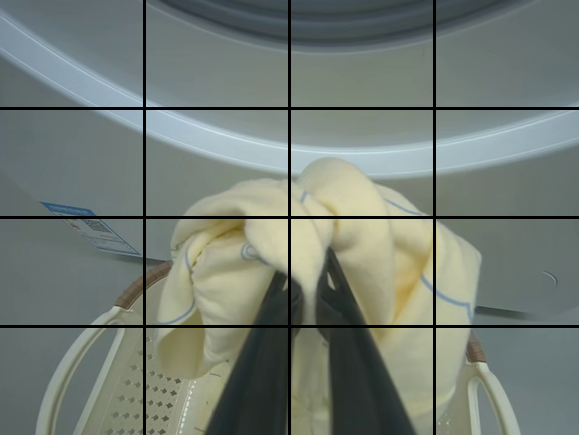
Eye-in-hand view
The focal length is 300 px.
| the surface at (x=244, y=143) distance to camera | 8.3 inches |
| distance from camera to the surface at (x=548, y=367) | 12.5 inches |
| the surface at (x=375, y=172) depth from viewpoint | 7.5 inches |
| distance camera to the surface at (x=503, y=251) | 9.1 inches |
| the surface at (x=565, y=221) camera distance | 7.5 inches |
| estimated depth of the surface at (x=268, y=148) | 8.2 inches |
